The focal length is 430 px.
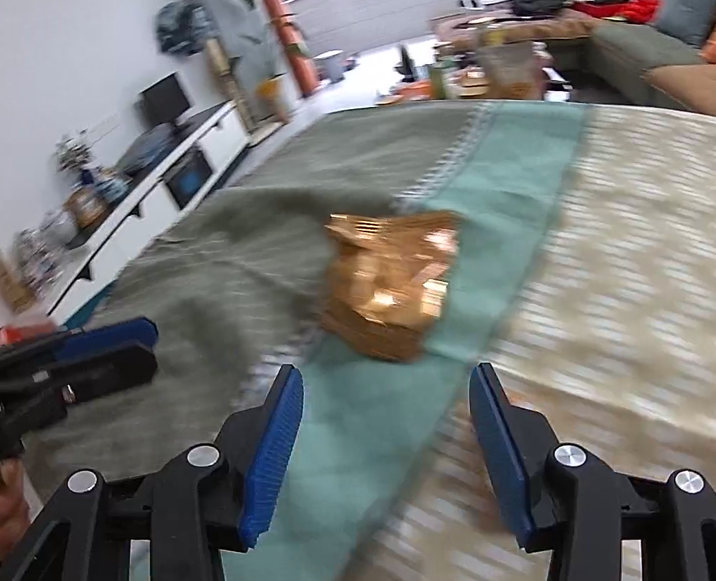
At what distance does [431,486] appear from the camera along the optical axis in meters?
0.142

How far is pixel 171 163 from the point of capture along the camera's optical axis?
211.0 centimetres

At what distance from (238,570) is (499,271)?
0.612 feet

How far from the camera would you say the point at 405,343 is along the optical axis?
0.606 feet

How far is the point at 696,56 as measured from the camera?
1086 millimetres

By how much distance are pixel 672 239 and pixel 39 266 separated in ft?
6.601

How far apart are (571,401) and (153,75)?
3.114 m

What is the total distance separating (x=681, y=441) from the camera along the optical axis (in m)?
0.113

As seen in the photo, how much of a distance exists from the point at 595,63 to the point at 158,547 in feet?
7.734

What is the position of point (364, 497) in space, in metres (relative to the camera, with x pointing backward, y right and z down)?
(-0.148, 0.002, 0.078)

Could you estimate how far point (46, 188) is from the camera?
5.393 feet

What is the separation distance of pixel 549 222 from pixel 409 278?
0.092m

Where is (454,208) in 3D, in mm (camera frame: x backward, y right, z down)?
(-250, 58, -49)

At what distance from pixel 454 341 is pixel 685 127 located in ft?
0.800

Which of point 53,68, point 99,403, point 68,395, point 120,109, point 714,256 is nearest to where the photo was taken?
point 68,395

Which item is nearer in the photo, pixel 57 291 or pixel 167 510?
pixel 167 510

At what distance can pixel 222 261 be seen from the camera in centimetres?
30.1

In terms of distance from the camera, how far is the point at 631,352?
14.8cm

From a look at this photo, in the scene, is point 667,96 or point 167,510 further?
point 667,96

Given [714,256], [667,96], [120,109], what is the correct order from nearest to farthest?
[714,256], [667,96], [120,109]

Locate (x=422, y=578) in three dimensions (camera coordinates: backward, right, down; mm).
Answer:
(-118, 20, 97)

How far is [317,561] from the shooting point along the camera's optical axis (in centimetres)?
13.3

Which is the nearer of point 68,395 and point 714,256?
point 68,395
